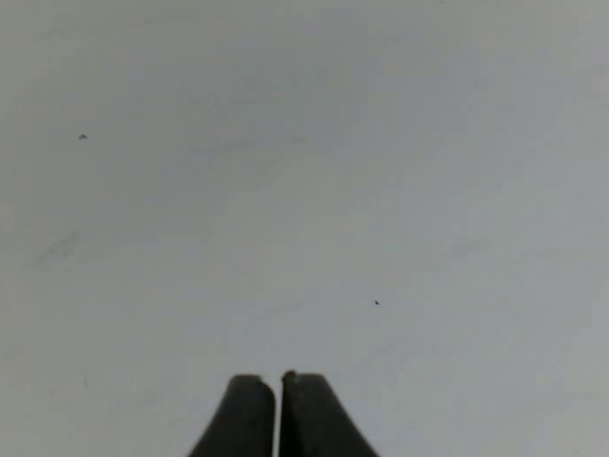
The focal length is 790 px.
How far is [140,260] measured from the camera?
1.056 ft

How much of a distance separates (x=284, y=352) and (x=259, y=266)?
3.6 cm

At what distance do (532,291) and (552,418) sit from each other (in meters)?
0.047

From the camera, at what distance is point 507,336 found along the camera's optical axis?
0.301 meters

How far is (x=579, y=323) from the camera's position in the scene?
11.80 inches

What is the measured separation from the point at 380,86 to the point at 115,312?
14.4 centimetres

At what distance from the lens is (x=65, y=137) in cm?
34.0

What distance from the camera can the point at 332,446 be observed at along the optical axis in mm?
92

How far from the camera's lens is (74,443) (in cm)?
30.4

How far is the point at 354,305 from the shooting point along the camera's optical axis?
12.16 inches

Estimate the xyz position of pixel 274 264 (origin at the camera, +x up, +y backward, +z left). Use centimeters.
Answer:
(-1.5, -31.6, 1.2)

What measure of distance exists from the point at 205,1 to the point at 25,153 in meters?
0.104

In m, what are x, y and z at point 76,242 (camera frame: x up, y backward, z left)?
(-0.006, -0.327, 0.096)

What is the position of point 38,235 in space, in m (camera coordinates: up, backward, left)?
(-0.003, -0.329, 0.112)

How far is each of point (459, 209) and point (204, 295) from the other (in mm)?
107

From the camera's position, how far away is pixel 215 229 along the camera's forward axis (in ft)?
1.059

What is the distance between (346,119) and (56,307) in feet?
0.468

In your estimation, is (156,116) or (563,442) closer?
(563,442)

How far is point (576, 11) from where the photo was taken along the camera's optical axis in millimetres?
333

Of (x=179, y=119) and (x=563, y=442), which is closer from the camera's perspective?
(x=563, y=442)
